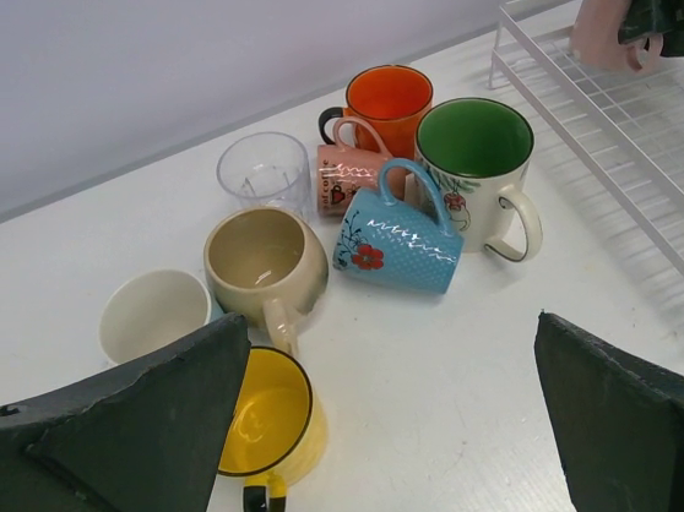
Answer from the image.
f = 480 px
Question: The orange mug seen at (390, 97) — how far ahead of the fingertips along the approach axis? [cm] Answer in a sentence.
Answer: The along-axis distance from the fingertips to the orange mug seen at (390, 97) works out to 40.0 centimeters.

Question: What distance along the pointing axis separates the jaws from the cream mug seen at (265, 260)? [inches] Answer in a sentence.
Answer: The along-axis distance from the fingertips to the cream mug seen at (265, 260) works out to 7.8 inches.

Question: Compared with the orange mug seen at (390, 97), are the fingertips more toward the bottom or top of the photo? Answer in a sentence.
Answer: The fingertips are nearer the bottom of the photo than the orange mug seen at (390, 97).

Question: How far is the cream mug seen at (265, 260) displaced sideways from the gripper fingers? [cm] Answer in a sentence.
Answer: The lateral offset of the cream mug seen at (265, 260) from the gripper fingertips is 11.8 centimeters to the left.

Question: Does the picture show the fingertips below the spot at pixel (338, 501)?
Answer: No.

